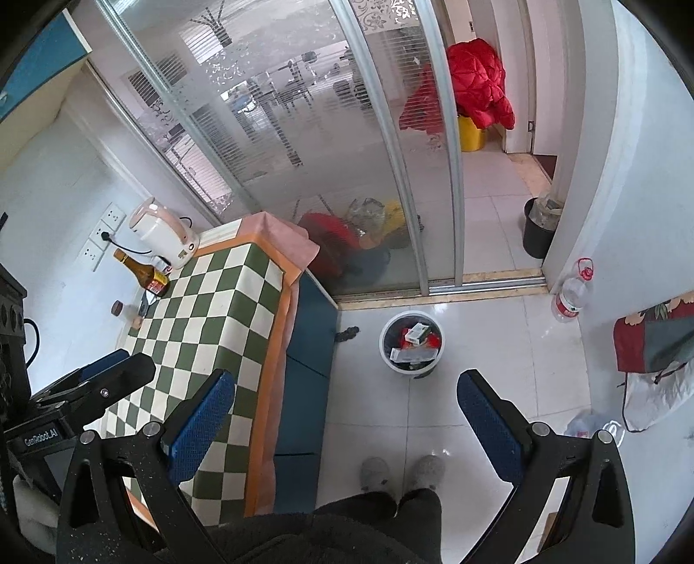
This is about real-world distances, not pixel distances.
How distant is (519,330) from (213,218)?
4.740ft

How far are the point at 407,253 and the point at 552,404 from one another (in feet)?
3.102

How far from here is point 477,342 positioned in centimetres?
110.2

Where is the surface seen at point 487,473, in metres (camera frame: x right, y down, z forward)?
(0.579, 0.736, 0.796)

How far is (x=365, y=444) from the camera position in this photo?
102.6 centimetres

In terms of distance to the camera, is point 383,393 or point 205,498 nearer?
point 205,498

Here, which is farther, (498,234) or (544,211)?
(498,234)

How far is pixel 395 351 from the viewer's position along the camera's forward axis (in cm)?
98.8

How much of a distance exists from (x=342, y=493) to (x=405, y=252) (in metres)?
1.079

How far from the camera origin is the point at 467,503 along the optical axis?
754 millimetres

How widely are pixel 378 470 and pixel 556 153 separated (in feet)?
8.439

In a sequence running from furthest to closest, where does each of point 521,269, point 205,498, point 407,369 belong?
point 521,269, point 407,369, point 205,498

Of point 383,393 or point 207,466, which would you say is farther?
point 383,393

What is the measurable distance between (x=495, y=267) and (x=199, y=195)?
1.436 m

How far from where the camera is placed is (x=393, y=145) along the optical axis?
63.3cm

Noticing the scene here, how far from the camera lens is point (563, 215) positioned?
2.658 feet

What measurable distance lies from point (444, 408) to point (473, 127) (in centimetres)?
195.3

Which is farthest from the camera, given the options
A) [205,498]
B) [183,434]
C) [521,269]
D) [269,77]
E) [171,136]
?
[521,269]

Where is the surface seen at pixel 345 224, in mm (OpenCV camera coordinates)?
(-2, -252, 971)

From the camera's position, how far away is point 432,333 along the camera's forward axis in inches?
38.46

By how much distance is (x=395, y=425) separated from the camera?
1035 mm

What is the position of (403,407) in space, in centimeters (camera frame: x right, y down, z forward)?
(24.8, 49.0, 106.7)

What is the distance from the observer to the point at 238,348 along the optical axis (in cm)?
60.5

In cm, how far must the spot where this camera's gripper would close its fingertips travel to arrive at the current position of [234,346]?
54.4

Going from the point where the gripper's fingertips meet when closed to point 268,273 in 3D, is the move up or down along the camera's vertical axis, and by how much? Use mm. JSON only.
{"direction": "up", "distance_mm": 93}

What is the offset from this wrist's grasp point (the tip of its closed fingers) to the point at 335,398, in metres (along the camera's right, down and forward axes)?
(-0.050, 0.451, 1.047)

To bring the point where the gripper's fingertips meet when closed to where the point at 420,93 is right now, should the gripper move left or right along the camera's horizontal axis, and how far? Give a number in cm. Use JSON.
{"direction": "right", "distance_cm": 18.6}
